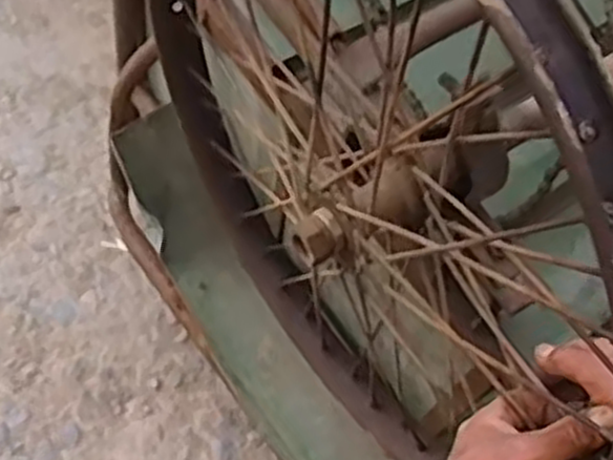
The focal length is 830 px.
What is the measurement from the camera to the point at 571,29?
0.38 metres

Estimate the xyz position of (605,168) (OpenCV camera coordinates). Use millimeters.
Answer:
(140, -29, 384)

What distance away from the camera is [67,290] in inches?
46.85

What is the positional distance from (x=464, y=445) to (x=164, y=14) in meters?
0.44

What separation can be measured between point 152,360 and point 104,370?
0.06 meters

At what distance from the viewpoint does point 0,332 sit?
3.783 ft

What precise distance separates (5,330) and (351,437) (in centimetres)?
52.3

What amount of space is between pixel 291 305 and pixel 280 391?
0.12 m

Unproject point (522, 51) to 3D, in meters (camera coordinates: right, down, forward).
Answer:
(0.095, -0.077, 0.365)

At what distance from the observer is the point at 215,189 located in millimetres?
824

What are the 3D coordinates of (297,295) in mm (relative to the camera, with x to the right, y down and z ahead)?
(-8, 67, 838)

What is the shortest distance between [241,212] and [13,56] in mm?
842

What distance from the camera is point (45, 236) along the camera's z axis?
124.6 cm

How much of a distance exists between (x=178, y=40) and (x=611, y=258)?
1.576 feet

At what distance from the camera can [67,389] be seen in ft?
3.60

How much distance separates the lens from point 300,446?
87.5 cm

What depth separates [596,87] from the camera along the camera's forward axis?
378 millimetres

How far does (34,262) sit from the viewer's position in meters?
1.22
